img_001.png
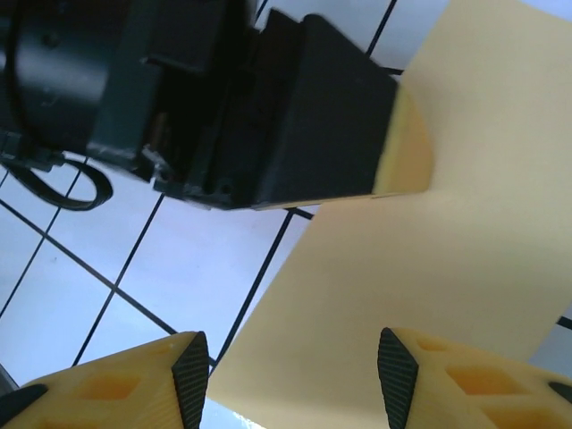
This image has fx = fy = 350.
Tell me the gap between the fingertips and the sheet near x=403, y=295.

52 mm.

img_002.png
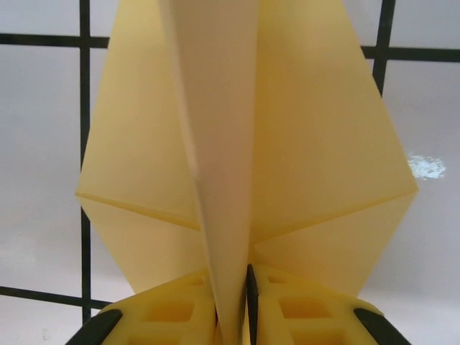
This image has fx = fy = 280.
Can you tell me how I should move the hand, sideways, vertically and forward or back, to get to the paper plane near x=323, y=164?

Right 29 mm; up 33 mm; forward 18 mm.

